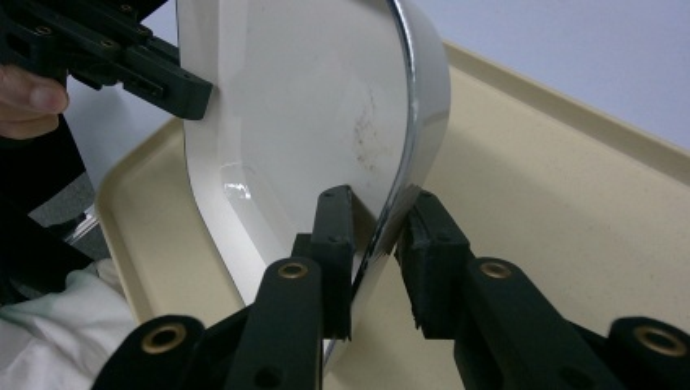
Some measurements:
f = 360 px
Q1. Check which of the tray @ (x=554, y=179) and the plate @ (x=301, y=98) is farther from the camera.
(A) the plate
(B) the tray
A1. B

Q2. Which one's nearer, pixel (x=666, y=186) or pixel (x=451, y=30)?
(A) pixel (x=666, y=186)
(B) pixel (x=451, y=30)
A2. A

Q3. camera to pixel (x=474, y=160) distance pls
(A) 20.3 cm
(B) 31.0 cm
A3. A

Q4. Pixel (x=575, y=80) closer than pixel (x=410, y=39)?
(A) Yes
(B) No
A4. B

